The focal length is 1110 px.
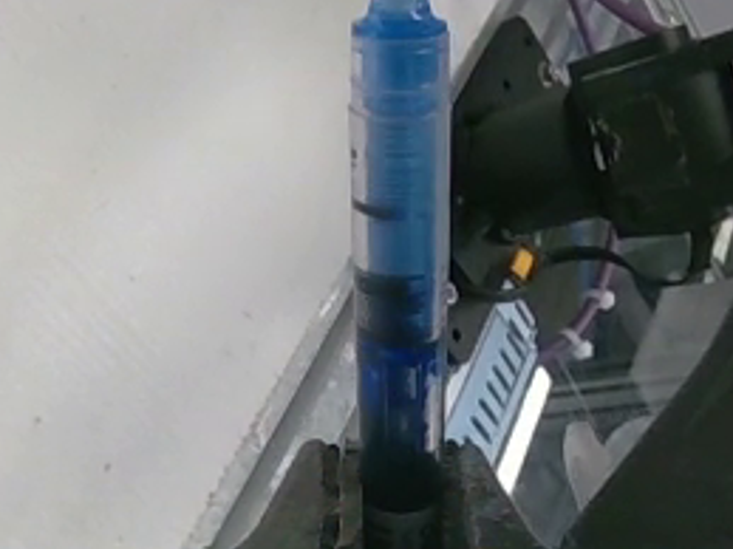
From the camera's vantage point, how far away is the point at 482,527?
0.350 ft

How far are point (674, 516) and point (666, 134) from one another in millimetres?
376

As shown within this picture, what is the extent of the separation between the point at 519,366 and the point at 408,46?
1.490 ft

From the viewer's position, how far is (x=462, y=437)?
50.0cm

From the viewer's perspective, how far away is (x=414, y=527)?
12.2cm

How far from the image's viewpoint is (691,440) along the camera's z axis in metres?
0.099

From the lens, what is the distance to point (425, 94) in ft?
0.344

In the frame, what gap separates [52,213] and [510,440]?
26.2 centimetres

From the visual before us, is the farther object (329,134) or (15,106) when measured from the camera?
(329,134)

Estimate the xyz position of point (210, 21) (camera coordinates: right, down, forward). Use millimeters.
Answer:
(-58, -95, 426)

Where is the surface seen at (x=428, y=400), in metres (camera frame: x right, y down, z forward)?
(0.007, 0.014, 0.118)

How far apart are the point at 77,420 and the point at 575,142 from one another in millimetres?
246

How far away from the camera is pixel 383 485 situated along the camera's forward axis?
0.395ft

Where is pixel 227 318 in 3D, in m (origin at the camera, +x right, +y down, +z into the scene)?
(-0.050, 0.016, 0.404)

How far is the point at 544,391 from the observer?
564 mm

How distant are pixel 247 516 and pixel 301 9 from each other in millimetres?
209

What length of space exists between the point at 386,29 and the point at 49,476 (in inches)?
10.59

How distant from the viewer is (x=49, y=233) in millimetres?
355

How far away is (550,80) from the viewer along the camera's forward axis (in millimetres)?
596

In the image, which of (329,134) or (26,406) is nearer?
(26,406)
